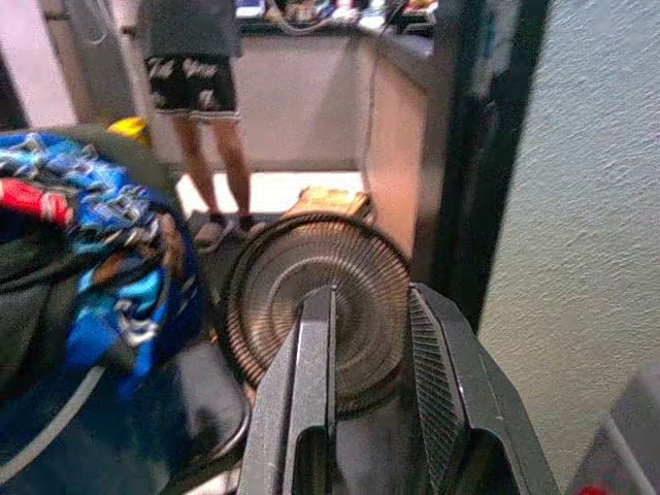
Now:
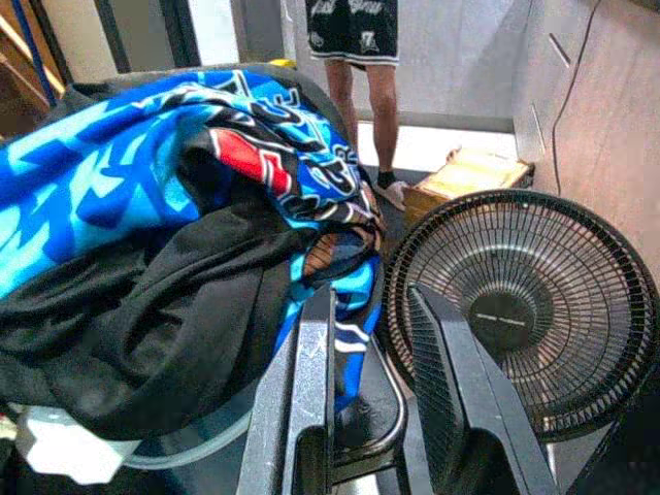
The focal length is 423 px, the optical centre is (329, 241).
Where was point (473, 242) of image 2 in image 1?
[293, 257]
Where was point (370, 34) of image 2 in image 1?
[209, 93]
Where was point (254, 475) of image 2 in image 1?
on the gripper
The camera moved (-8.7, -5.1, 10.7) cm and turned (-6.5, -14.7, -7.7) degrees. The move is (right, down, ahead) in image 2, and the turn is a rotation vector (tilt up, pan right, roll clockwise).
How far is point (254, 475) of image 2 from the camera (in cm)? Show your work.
In image 1: it moves with the camera, so can't triangulate
Estimated depth: about 6.7 cm
